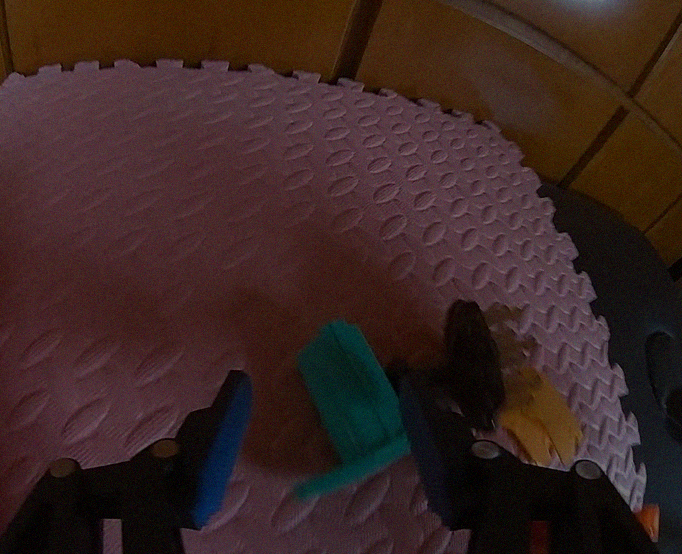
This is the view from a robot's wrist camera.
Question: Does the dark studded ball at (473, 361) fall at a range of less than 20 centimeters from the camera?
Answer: Yes

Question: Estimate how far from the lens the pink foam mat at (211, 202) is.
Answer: About 20.2 centimeters

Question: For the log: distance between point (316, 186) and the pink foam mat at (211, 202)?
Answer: About 7.1 centimeters

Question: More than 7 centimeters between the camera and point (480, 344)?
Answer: Yes

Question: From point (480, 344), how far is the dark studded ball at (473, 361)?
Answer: About 0.8 centimeters

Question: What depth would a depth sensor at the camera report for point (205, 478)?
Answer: About 6.9 centimeters

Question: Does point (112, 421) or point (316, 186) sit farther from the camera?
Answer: Point (316, 186)

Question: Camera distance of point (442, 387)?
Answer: About 16.0 centimeters

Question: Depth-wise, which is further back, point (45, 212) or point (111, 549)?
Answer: Point (45, 212)

